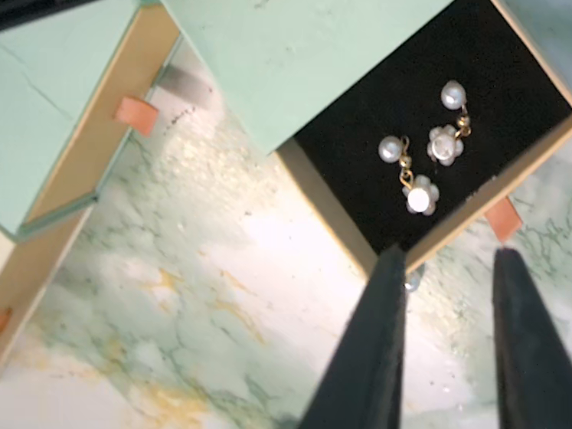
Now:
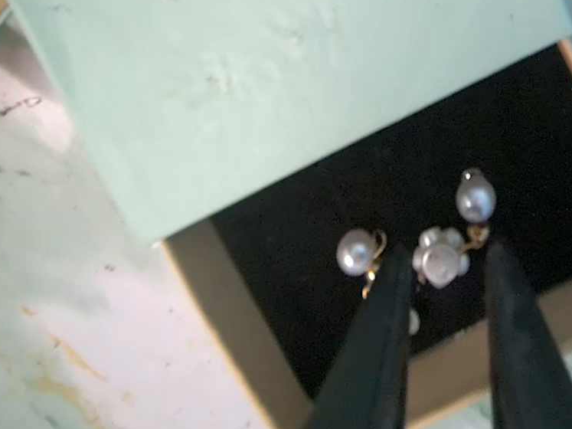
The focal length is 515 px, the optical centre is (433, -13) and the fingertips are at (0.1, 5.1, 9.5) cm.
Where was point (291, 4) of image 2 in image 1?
out of view
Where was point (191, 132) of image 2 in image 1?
[281, 81]
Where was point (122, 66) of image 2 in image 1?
[240, 51]
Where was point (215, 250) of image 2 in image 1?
[304, 161]
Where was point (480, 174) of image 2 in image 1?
[455, 82]
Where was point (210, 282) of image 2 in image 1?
[304, 181]
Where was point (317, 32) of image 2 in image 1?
[340, 9]
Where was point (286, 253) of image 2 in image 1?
[347, 160]
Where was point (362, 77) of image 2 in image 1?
[368, 29]
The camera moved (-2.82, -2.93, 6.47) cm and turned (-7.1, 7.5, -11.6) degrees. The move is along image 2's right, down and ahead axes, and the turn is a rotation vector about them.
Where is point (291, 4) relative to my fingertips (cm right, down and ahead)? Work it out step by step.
In image 1: out of view, so can't triangulate
Estimated depth ≈ 9.3 cm
Right of the camera = (x - centre x) × depth / focal length = (291 - 433) × 9.3 / 515 = -2.6 cm
Down from the camera = (y - centre y) × depth / focal length = (4 - (-13)) × 9.3 / 515 = 0.3 cm
Offset = (right, down, depth) - fingertips = (-2.6, 0.3, 9.3) - (0.1, 5.1, 9.5) = (-2.7, -4.8, -0.2) cm
Would closing now pinch that exact spot? no
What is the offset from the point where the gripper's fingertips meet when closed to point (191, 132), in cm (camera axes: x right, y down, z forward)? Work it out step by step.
In image 1: (281, 81)
Lens distortion: small
Corrected for the turn = (281, 81) rotated by (7.1, -7.5, 11.6) degrees = (197, -21)
Parallax in y = -21 - 132 = -153 px
Pixels from centre = -21 - (-13) = -8 px
Depth = (focal length × move down - pixels from centre × move ahead) / parallax = (515 × (-2.93) - (-8) × 6.47) / (-153) = (-1508.95 - (-51.76)) / (-153) = -1457.19 / (-153) = 9.5 cm
Right of the camera ≈ -4.5 cm
Down from the camera ≈ 2.5 cm
Offset = (right, down, depth) - fingertips = (-4.5, 2.5, 9.5) - (0.1, 5.1, 9.5) = (-4.6, -2.6, 0.0) cm
Would closing now pinch that exact spot? no
